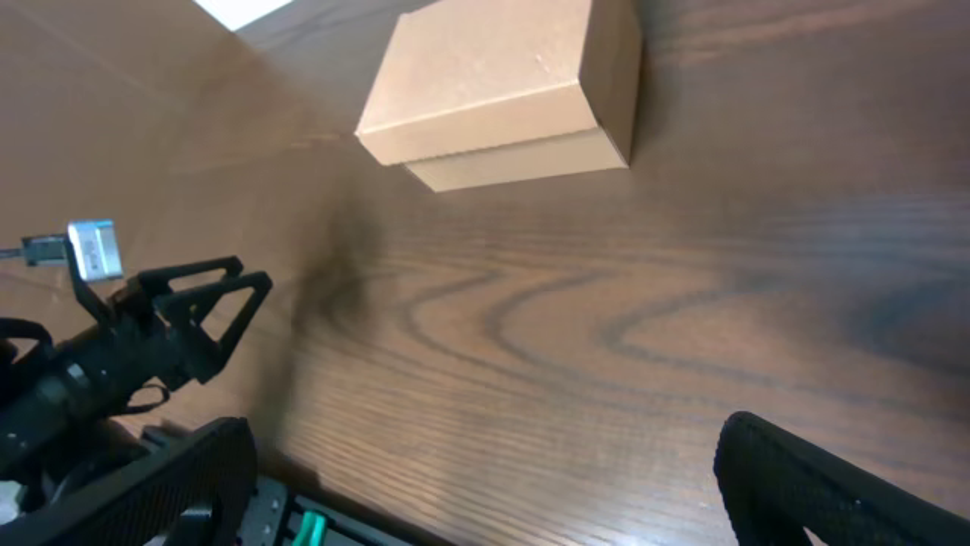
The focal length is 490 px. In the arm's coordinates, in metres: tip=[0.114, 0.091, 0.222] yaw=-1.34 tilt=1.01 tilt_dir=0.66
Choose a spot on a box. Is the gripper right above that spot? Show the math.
Box: pixel (503, 97)
Going straight down, the gripper lands at: (711, 490)
Gap right in the image ≈ -0.067 m
Gap up in the image ≈ 0.234 m
Image right, in the arm's axes = (cos(yaw), sin(yaw)) = (cos(-1.34), sin(-1.34)) = (0.229, -0.973)
Image up, in the arm's axes = (-sin(yaw), cos(yaw)) = (0.973, 0.229)
Move = gap right × image right + gap up × image up = -0.067 × (0.229, -0.973) + 0.234 × (0.973, 0.229) = (0.212, 0.119) m
Target = tip + move = (0.114, 0.091) + (0.212, 0.119) = (0.326, 0.210) m
Distance to move = √(0.212² + 0.119²) = 0.243 m
Lined up (within 0.02 m)? 0.243 ≥ 0.02, so no
